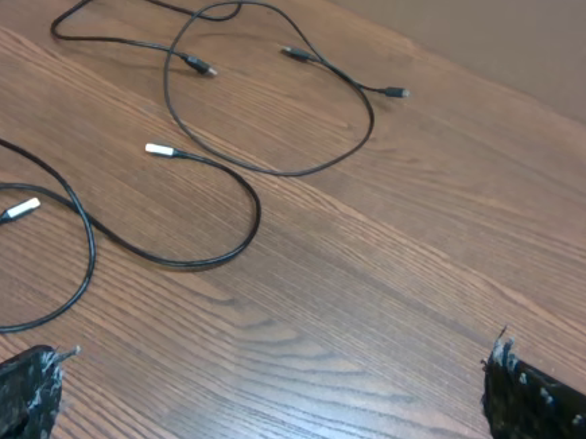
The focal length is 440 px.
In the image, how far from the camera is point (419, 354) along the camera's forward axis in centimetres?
41.0

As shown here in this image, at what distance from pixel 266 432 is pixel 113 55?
46.5cm

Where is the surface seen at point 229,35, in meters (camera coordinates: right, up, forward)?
(-0.089, 0.257, 0.608)

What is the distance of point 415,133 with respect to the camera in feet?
1.907

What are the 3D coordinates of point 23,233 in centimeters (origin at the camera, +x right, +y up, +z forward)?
(-24.3, -1.3, 38.4)

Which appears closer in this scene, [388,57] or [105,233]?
[105,233]

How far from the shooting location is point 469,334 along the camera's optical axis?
434 millimetres

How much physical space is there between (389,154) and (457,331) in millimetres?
228

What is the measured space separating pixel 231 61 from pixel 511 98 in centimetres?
43.0

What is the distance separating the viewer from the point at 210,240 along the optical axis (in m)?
0.425

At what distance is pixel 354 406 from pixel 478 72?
0.564 meters

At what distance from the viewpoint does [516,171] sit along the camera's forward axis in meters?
0.586

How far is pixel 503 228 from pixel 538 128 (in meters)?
0.223

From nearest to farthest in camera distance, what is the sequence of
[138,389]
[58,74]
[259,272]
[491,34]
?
[138,389] → [259,272] → [58,74] → [491,34]

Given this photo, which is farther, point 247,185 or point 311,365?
point 247,185

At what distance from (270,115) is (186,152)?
123mm

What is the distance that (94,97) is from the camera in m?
0.491

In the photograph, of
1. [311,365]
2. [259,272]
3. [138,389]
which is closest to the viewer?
[138,389]

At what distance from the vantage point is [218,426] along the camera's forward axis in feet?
1.109

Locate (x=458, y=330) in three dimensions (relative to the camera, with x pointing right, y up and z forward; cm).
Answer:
(16.3, -10.9, 43.4)

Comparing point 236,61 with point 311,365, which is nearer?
point 311,365

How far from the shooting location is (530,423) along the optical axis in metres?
0.080

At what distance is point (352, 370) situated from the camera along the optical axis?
15.22 inches
